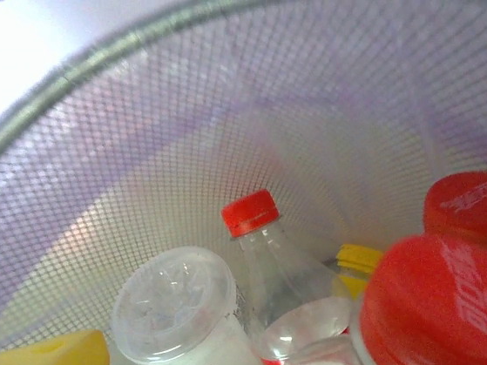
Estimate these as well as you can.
Q: to bring the red-capped bottle at (449, 327) to the upturned bottle at (172, 314), closer to camera or farther from camera?
A: farther
Q: Which direction, right or left, gets the upturned bottle at (172, 314) over to the red-capped bottle at (449, 327)?
A: right
